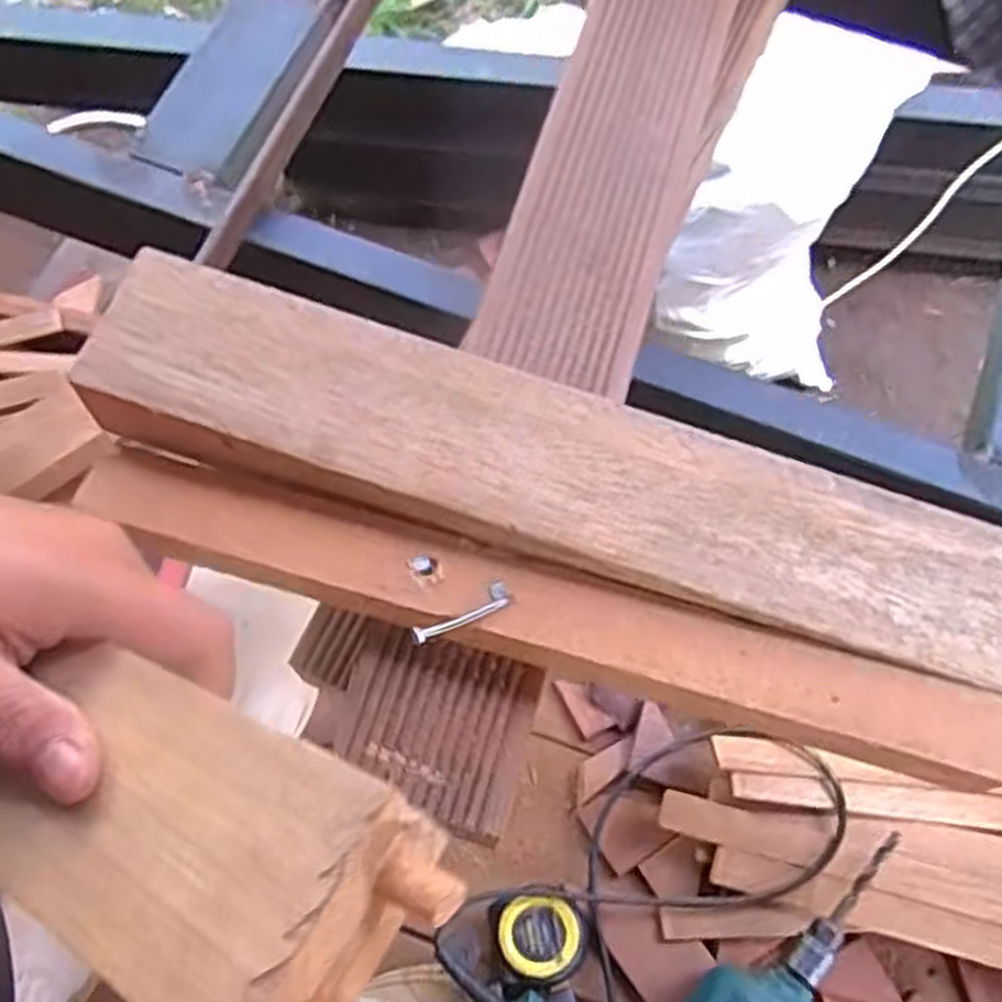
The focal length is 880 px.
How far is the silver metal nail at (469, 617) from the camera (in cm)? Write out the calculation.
Edges: (413, 643), (508, 590)
True span ≈ 3.8 cm
Span in pixels = √((508 − 413)² + (643 − 590)²) = 109 px
Depth = focal length × true span / span in pixels = 880 × 3.8 / 109 = 30.7 cm
